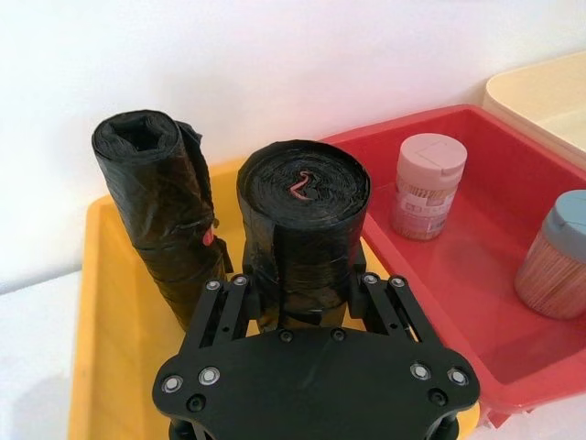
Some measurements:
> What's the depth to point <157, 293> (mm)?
Point <157, 293> sits about 309 mm away.
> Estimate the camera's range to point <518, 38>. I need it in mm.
It's 393 mm away.
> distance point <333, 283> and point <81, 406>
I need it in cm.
Somewhere around 14.4 cm.
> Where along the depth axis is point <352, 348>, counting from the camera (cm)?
11.1 cm.
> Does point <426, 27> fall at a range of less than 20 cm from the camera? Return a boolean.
false
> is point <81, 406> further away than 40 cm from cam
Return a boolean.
false
